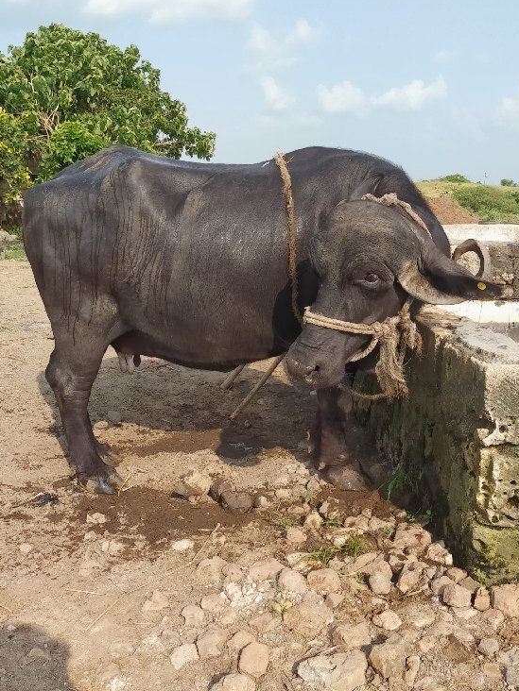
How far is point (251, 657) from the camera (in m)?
2.350
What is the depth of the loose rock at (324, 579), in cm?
277.9
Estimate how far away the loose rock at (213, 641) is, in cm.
244.7
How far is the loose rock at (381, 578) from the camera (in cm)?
279.1
